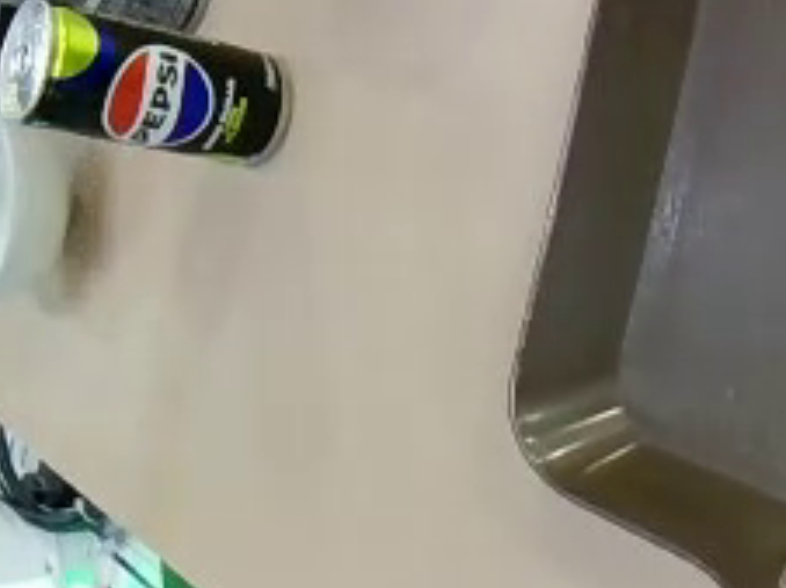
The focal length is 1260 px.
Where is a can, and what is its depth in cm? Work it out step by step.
Position in the image: (126, 85)
Edges: (0, 54), (288, 121)
Size in the image = √((288 - 0)² + (121 - 54)²) = 296 px
Physical size ≈ 12.5 cm
Distance from the camera = focal length · physical size / size in the image = 1260 · 12.5 / 296 = 53.2 cm
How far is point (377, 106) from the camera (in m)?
0.480
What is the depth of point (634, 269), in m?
0.365
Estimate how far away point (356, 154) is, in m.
0.489
